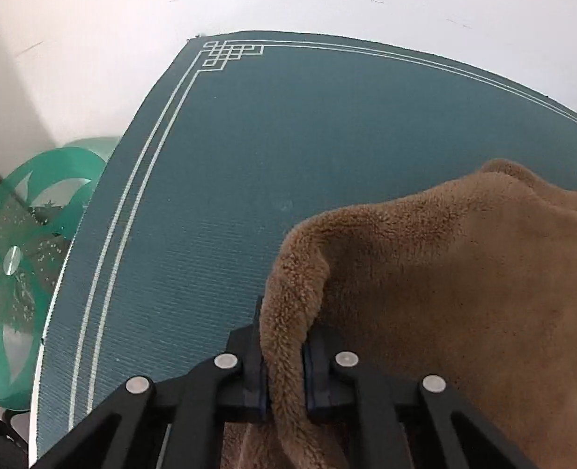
closer one? the spot at pixel (256, 343) / the spot at pixel (277, 221)
spot at pixel (256, 343)
Find the depth of the spot at pixel (79, 294). (Unit: mm)
148
How distant is the spot at pixel (277, 221) from the spot at pixel (362, 249)? (Unit: mm)
72
